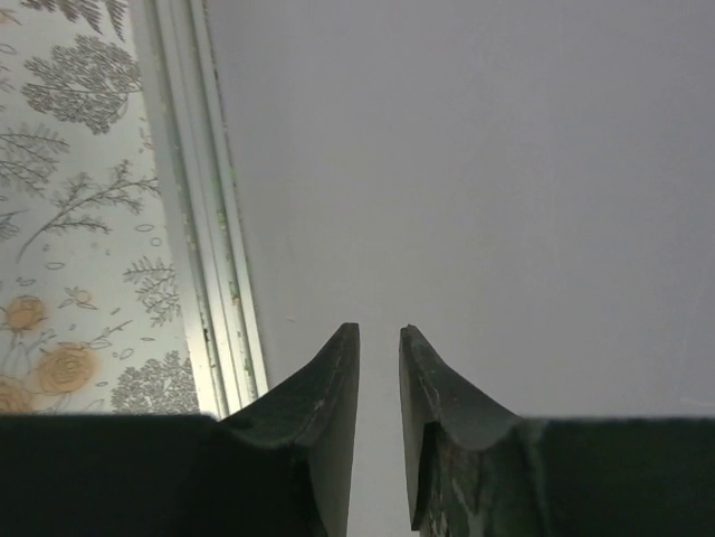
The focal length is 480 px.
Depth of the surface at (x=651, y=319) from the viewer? roughly 17.3 cm
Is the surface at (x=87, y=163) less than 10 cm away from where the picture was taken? nope
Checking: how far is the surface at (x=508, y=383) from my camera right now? roughly 22.7 cm
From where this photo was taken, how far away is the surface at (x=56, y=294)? roughly 29.2 cm
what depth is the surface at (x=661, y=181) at roughly 16.3 cm
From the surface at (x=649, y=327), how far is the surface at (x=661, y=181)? roughly 5.4 cm
